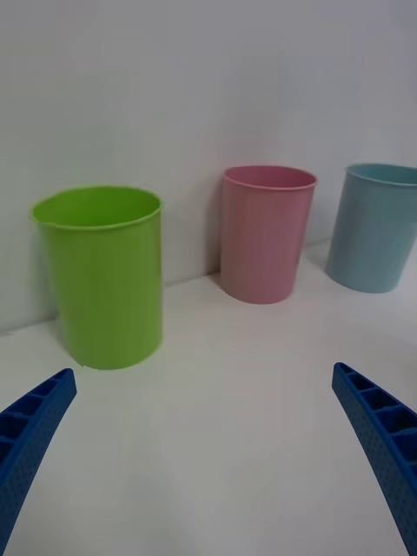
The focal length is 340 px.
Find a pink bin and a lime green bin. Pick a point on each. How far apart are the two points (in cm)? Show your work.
Pink bin: at (261, 239), depth ≈ 56.5 cm
Lime green bin: at (108, 278), depth ≈ 40.8 cm
Difference across the image ≈ 21.9 cm
Depth difference = 56.5 - 40.8 = 15.7 cm
Straight-line distance = √(difference across the image² + depth difference²) = √(21.9² + 15.7²) = 26.9 cm
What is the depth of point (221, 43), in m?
0.524
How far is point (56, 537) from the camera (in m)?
0.306
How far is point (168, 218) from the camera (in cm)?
61.8
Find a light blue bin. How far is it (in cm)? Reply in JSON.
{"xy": [374, 230], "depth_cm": 61.8}
